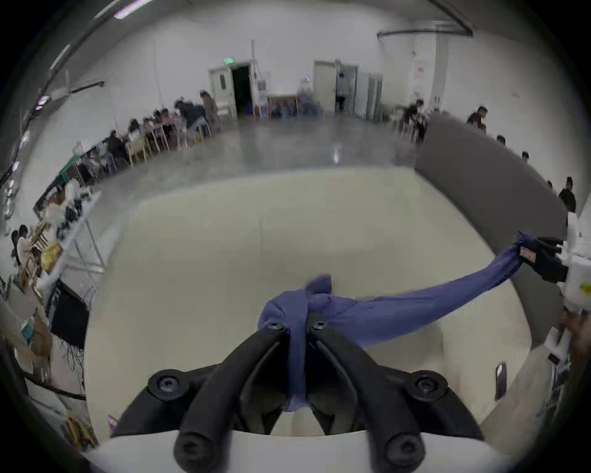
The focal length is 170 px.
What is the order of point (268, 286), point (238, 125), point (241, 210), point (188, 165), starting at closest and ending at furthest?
1. point (268, 286)
2. point (241, 210)
3. point (188, 165)
4. point (238, 125)

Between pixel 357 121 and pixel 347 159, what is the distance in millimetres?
3630

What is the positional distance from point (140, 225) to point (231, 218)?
0.57 meters

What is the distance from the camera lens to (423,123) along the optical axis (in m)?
3.11

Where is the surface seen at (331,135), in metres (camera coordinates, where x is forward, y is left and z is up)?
(3.250, -0.753, 2.149)

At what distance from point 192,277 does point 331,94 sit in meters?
7.03

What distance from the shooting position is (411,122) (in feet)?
10.26

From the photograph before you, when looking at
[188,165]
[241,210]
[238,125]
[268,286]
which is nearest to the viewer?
[268,286]

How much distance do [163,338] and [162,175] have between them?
9.696 ft

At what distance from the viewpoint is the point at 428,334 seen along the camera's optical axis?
0.36m

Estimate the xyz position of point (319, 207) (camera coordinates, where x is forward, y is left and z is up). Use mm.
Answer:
(742, -101, 127)

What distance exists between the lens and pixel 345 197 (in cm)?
79.3

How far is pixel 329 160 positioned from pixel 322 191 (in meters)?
1.67

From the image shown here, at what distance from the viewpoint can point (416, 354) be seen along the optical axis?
33.0 cm

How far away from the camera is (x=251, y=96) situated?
4.52m

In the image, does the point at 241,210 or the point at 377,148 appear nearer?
the point at 241,210

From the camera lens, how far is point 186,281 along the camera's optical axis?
500 millimetres

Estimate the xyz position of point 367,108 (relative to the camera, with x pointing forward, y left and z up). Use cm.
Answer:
(452.6, -238.8, 428.5)

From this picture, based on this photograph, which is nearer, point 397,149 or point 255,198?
point 255,198

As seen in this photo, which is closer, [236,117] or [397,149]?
[397,149]

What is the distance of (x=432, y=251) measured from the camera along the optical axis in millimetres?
562

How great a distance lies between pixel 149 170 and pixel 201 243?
346.5 cm

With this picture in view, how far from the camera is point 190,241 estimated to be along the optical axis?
622 mm
